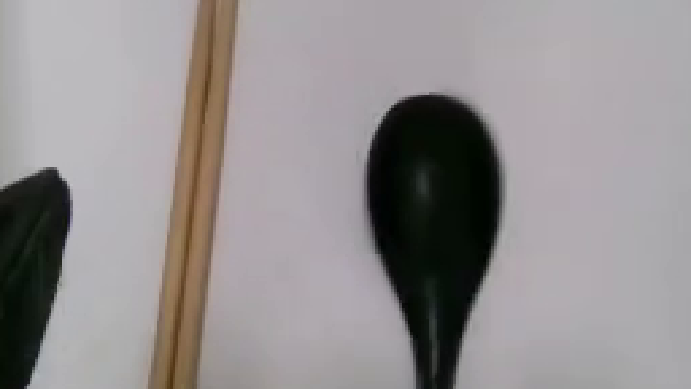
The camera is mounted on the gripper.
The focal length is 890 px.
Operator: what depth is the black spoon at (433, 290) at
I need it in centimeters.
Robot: Depth: 25.7 cm.
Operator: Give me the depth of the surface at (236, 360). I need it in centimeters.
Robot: 26.0 cm or so.
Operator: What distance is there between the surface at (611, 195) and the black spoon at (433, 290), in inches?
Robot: Around 2.8 in, point to point.
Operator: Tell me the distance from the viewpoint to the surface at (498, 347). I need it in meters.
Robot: Its depth is about 0.269 m.
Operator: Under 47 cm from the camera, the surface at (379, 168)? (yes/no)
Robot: Yes
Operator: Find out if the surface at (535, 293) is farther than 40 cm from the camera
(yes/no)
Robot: No
